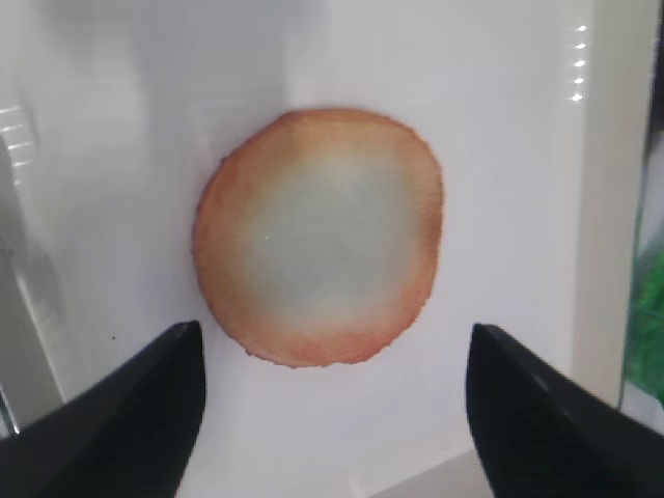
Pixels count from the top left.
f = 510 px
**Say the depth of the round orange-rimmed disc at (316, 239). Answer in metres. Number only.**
0.18

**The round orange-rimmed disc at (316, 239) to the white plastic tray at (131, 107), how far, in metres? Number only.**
0.07

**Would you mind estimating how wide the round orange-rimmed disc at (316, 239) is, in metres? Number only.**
0.09

